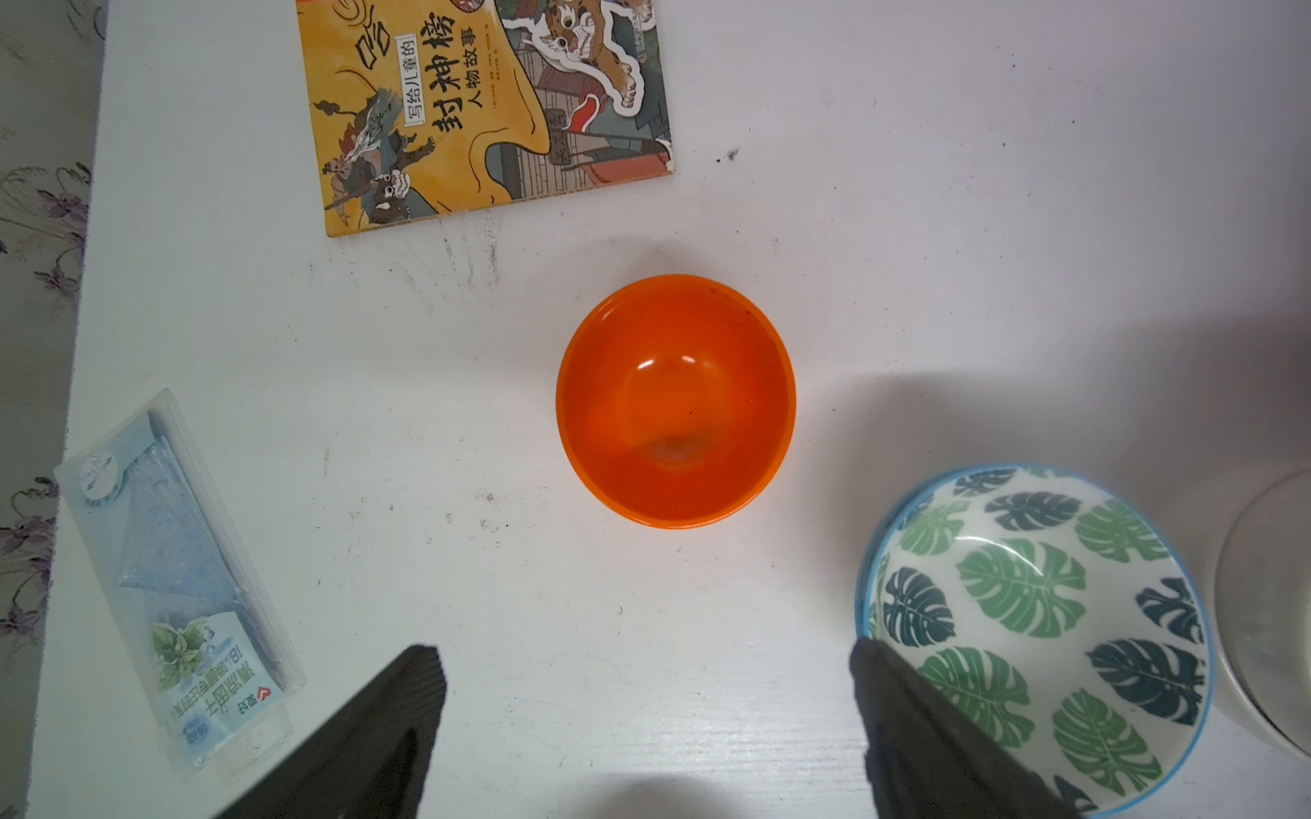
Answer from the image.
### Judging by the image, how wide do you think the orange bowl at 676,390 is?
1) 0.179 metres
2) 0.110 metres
2)

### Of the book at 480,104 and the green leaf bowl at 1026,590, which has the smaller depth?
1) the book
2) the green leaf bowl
2)

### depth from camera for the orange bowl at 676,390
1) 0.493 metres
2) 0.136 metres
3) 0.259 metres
3)

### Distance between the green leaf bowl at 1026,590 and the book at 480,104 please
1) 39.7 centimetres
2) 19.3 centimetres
1)

